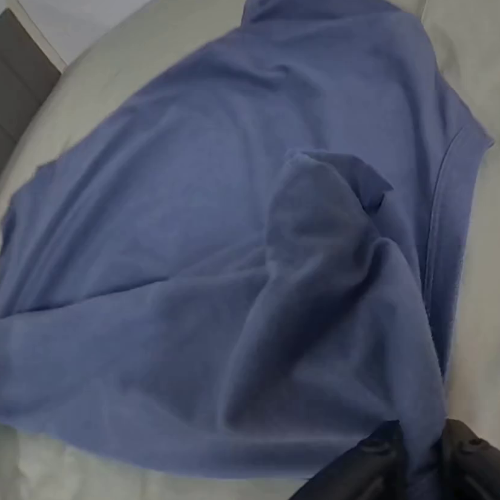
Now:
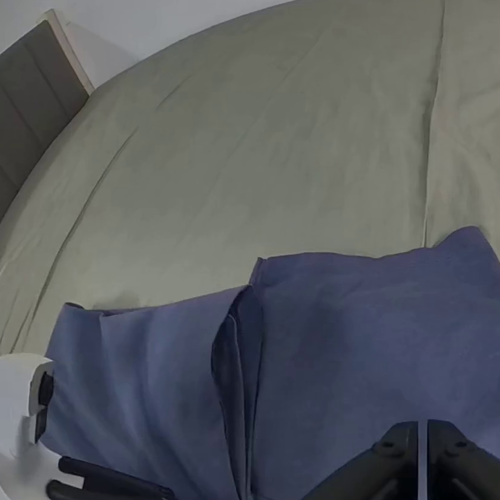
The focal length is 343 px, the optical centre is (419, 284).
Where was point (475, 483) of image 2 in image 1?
on the gripper
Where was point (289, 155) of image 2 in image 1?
[204, 168]
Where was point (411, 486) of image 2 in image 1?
on the gripper
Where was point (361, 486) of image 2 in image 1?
on the gripper
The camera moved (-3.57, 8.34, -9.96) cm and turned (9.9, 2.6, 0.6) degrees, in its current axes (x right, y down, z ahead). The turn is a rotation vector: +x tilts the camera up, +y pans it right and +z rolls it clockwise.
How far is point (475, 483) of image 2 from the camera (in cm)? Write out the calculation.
Match in image 1: it moves with the camera, so can't triangulate
Depth ≈ 6.9 cm
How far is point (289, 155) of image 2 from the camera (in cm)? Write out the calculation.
Match in image 1: (204, 168)
Lens distortion: too large to triangulate
Depth ≈ 31.3 cm
